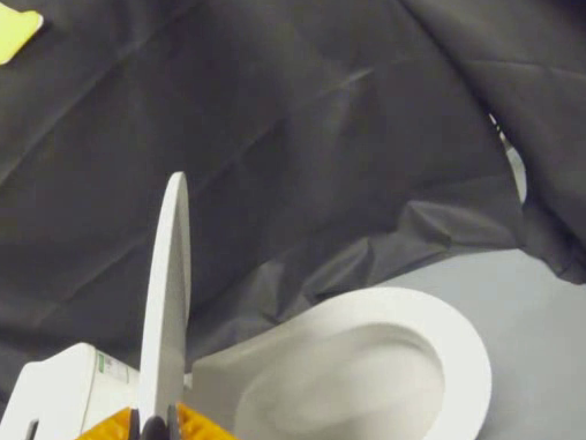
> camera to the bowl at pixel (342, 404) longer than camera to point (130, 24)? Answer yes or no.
No.
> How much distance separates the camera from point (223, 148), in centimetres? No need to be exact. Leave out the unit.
92
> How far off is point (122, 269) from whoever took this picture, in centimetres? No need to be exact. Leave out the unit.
98
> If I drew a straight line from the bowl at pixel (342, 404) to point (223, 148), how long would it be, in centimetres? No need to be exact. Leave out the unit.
72
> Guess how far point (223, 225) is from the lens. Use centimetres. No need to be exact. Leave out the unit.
103
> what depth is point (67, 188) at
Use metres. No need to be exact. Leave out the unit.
0.81
